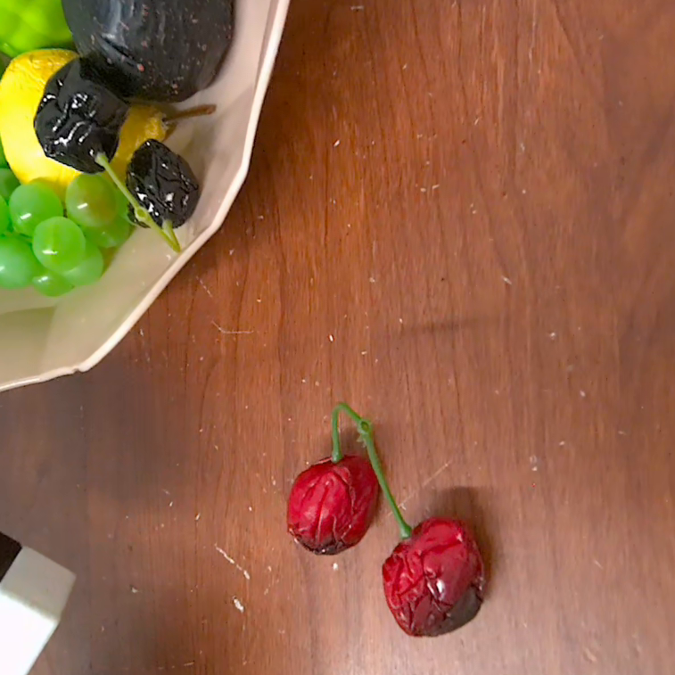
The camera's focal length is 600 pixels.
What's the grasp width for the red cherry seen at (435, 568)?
0.029 meters
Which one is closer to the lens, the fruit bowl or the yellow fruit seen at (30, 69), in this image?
The yellow fruit
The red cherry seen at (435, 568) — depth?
0.170 meters
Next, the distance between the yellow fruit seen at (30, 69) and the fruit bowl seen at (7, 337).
0.096 meters
